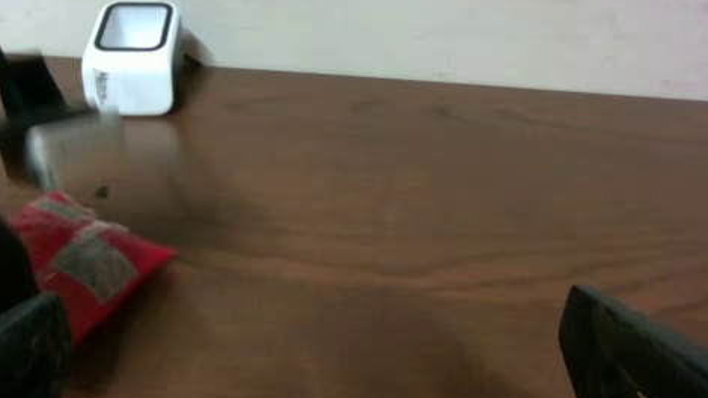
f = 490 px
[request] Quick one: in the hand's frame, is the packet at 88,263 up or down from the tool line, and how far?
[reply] Shift 4.1 inches down.
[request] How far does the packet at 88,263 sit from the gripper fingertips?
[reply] Around 9.2 inches to the packet at 88,263.
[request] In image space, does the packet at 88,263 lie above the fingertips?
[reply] Yes.
